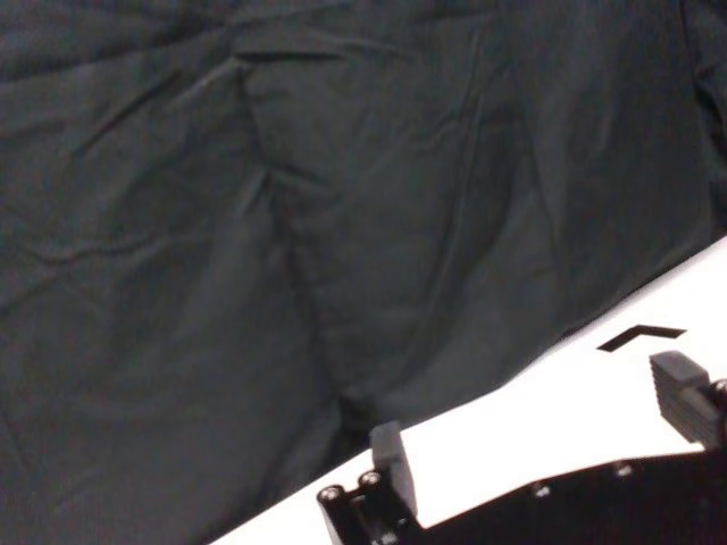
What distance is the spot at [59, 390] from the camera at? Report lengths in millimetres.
The spot at [59, 390] sits about 330 millimetres away.
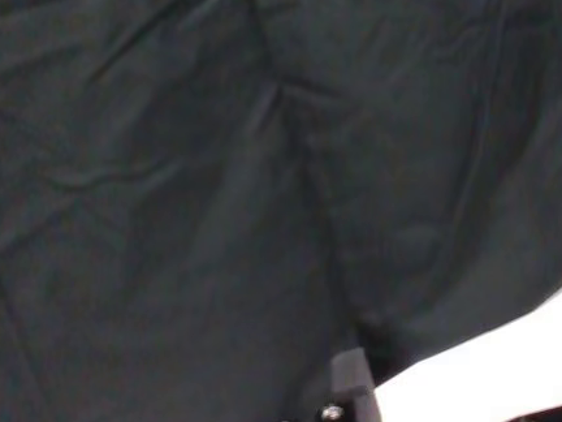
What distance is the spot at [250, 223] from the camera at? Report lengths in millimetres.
The spot at [250, 223] sits about 421 millimetres away.
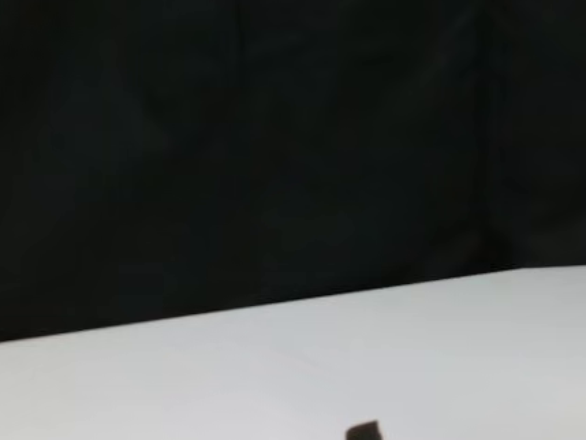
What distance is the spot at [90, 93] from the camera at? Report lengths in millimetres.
The spot at [90, 93] sits about 499 millimetres away.
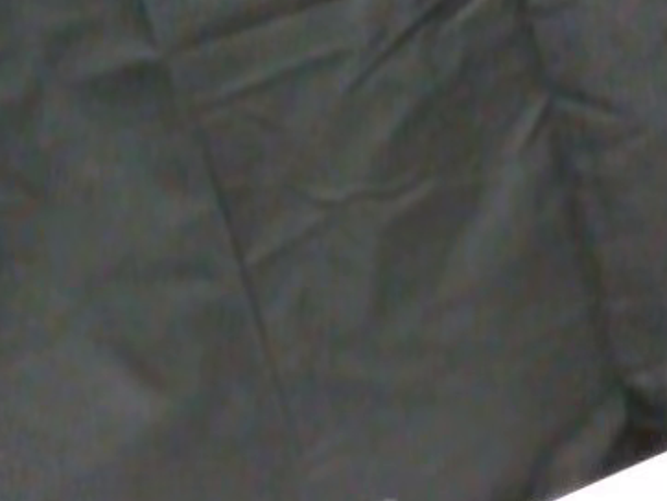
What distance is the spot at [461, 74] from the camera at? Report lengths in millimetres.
The spot at [461, 74] sits about 496 millimetres away.
